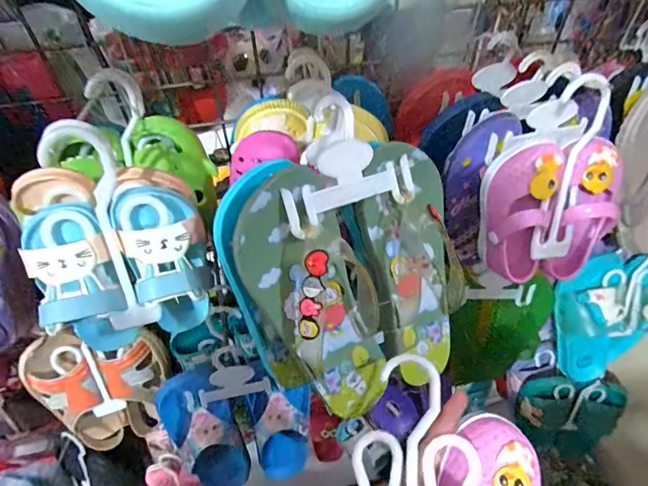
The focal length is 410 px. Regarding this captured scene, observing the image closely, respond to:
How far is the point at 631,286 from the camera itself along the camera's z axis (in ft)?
1.901

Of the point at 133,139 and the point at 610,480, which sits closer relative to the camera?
the point at 133,139

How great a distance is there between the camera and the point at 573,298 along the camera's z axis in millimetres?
581

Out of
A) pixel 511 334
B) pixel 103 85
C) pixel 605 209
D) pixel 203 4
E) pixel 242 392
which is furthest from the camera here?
pixel 511 334

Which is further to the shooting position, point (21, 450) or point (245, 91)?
point (21, 450)

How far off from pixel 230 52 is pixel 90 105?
0.158m

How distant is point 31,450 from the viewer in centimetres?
71.6

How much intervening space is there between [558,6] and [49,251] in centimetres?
55.2

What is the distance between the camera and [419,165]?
336 millimetres

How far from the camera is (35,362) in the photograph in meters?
0.498

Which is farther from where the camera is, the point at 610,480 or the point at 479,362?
the point at 610,480

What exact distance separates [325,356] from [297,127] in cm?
23.1

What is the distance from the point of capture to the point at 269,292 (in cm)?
29.8

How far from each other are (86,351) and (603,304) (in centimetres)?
68.9

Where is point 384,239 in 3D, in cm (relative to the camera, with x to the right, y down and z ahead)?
(5.0, -0.3, 33.7)

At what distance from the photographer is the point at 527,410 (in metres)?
0.765

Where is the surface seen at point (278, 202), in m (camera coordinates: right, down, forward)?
(-0.031, -0.028, 0.283)

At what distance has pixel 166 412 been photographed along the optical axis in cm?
47.8

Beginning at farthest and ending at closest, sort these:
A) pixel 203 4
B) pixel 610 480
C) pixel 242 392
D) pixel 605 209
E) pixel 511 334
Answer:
pixel 610 480 → pixel 511 334 → pixel 242 392 → pixel 605 209 → pixel 203 4

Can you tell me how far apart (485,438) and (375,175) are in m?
0.197

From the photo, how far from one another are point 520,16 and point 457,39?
0.235 ft

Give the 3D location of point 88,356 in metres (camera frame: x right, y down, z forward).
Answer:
(-0.298, 0.144, 0.516)

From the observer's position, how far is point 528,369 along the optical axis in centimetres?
80.4
